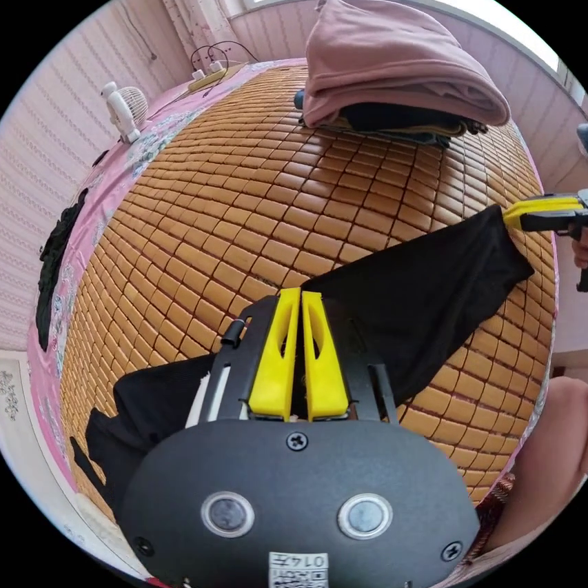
Which one's further back, the spot at pixel (396, 294) or the spot at pixel (325, 256)?
A) the spot at pixel (396, 294) B) the spot at pixel (325, 256)
B)
Which one's further back, the spot at pixel (423, 215) or the spot at pixel (420, 429)?
A) the spot at pixel (423, 215) B) the spot at pixel (420, 429)
A)
Which one's further back, the spot at pixel (468, 375) or the spot at pixel (395, 148)?
A) the spot at pixel (395, 148) B) the spot at pixel (468, 375)
A)
From where this photo was taken, how far away is the spot at pixel (400, 231)?
A) 19.6cm B) 5.2cm C) 10.1cm
A)
I'm wondering how far the spot at pixel (420, 429) is from the spot at pixel (396, 294).
A) 14.3cm B) 27.3cm C) 52.4cm
A)
